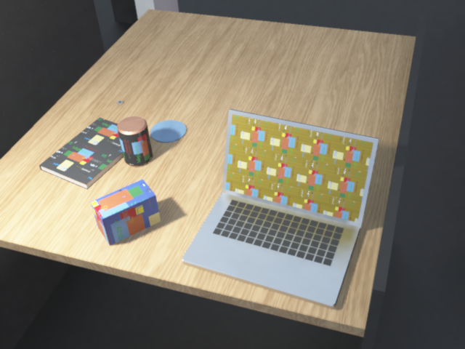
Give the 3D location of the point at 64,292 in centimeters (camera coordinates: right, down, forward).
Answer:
(-68.8, 48.3, 225.8)

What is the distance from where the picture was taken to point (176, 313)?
84.86 inches

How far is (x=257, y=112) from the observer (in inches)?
61.53

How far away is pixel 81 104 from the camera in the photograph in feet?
5.371

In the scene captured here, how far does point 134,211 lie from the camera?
3.915ft

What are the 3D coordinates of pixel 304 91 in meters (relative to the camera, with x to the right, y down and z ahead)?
(0.213, -0.243, 1.629)

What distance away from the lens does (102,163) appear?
4.590 feet

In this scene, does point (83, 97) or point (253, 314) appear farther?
point (253, 314)

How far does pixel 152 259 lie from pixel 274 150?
35.2 centimetres

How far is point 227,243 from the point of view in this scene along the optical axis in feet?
3.883

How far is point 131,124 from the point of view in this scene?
4.458ft

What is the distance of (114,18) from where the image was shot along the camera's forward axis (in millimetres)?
4156

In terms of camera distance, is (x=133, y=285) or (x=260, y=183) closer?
(x=260, y=183)

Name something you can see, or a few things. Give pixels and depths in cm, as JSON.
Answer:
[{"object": "coaster", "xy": [168, 131], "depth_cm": 150.9}, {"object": "box", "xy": [126, 211], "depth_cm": 118.1}]

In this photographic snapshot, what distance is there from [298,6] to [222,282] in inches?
134.90

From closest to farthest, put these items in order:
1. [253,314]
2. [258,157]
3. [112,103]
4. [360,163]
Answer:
[360,163] → [258,157] → [112,103] → [253,314]

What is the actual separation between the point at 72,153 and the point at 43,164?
78mm

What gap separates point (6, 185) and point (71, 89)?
17.45 inches
